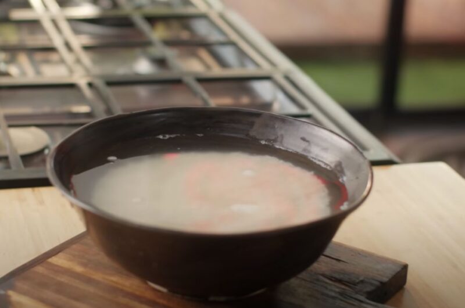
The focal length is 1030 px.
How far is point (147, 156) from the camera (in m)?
0.821
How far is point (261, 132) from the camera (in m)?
0.848
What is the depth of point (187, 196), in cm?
75.7
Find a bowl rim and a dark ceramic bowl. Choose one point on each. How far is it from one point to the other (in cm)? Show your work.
Bowl rim: pixel (181, 232), depth ≈ 65.7 cm
Dark ceramic bowl: pixel (199, 249), depth ≈ 67.0 cm
Gap in the image plane ≈ 1.6 cm
Depth gap = 67.0 - 65.7 = 1.3 cm
Total distance = sqrt(gap in the image plane^2 + depth gap^2) = sqrt(1.6^2 + 1.3^2) = 2.1 cm
